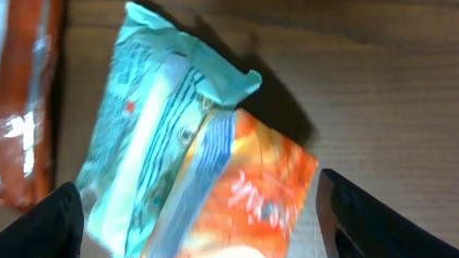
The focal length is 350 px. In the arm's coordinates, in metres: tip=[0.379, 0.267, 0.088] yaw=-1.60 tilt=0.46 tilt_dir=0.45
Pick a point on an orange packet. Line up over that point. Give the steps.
Orange packet: at (248, 194)
Where the gripper would land: (215, 165)
Error right in the image: about 0.013 m
Error up in the image: about -0.011 m
Image right, in the arm's axes = (cos(yaw), sin(yaw)) = (cos(-1.60), sin(-1.60)) = (-0.029, -1.000)
Image up, in the arm's axes = (-sin(yaw), cos(yaw)) = (1.000, -0.029)
Move = error right * image right + error up * image up = 0.013 * (-0.029, -1.000) + (-0.011) * (1.000, -0.029) = (-0.011, -0.013) m
Target = tip + move = (0.379, 0.267) + (-0.011, -0.013) = (0.368, 0.254) m
Length of the move = sqrt((-0.011)^2 + (-0.013)^2) = 0.017 m
Lined up to begin with (within 0.02 m)? 0.017 < 0.02, so yes
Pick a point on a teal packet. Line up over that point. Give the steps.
Teal packet: at (144, 157)
Where the gripper would land: (215, 165)
Error right in the image: about -0.033 m
Error up in the image: about -0.002 m
Image right, in the arm's axes = (cos(yaw), sin(yaw)) = (cos(-1.60), sin(-1.60)) = (-0.029, -1.000)
Image up, in the arm's axes = (-sin(yaw), cos(yaw)) = (1.000, -0.029)
Move = error right * image right + error up * image up = -0.033 * (-0.029, -1.000) + (-0.002) * (1.000, -0.029) = (-0.001, 0.033) m
Target = tip + move = (0.379, 0.267) + (-0.001, 0.033) = (0.378, 0.300) m
Length of the move = sqrt((-0.001)^2 + 0.033^2) = 0.033 m
Lined up to begin with (within 0.02 m)? 0.033 >= 0.02, so no
